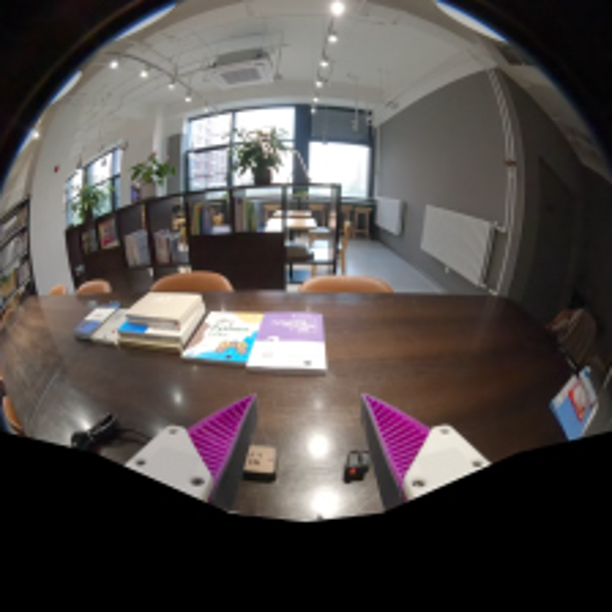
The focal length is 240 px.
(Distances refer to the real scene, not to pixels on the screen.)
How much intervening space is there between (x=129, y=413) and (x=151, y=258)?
5.740 ft

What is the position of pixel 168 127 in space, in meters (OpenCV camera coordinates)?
(-3.856, -4.962, 4.267)

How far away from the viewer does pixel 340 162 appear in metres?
5.35

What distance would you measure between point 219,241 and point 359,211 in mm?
4618

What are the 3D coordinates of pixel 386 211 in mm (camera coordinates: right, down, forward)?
(1757, -2052, 4767)

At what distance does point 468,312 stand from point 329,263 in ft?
3.67

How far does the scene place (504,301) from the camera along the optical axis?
0.96 m

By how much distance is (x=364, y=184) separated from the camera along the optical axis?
18.379 feet

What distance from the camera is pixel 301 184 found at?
1.59m

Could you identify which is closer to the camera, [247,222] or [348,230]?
[247,222]

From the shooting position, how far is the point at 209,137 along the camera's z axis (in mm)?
4876

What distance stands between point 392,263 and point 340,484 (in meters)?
4.24

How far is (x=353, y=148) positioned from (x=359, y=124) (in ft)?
2.62

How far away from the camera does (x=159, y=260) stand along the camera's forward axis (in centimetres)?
178.0

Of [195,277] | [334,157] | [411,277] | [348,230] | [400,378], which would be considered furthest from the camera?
[334,157]

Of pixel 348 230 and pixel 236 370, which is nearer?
pixel 236 370

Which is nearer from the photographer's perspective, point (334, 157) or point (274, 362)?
point (274, 362)

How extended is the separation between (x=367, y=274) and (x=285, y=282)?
81.34 inches

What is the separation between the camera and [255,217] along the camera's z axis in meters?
1.65

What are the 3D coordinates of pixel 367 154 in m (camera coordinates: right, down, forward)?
(1.598, -3.954, 5.213)

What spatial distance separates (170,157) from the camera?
4774 millimetres

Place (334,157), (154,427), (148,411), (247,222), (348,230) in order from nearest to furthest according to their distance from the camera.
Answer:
(154,427) → (148,411) → (247,222) → (348,230) → (334,157)

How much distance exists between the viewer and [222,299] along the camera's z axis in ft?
2.99
